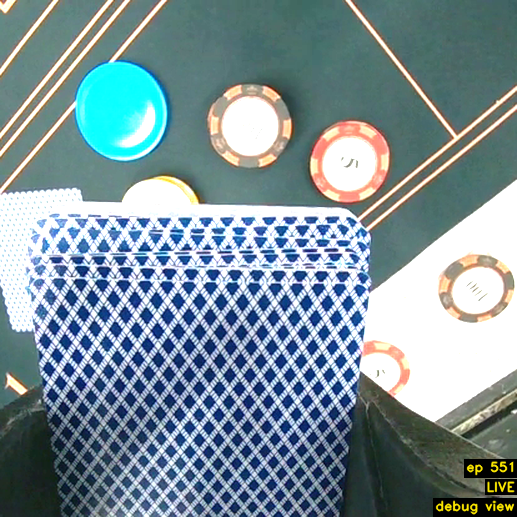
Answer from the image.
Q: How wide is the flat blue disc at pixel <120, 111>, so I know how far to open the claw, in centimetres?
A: About 5.0 centimetres
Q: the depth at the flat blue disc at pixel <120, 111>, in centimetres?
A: About 28.7 centimetres
